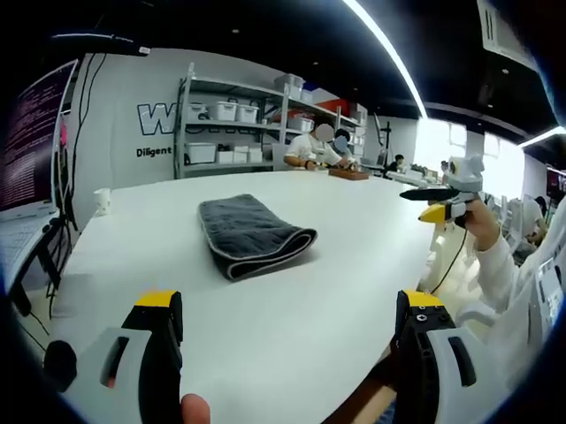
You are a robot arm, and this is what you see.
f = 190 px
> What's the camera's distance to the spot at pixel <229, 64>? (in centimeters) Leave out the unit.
227.8
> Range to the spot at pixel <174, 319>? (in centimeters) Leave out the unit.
7.7
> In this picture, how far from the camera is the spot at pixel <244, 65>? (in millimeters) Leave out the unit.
2455
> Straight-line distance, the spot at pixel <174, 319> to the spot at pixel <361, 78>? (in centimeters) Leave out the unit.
470.4
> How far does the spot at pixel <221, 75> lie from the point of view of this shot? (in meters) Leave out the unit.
2.279
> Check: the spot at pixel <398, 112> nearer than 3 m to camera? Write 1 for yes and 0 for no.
0
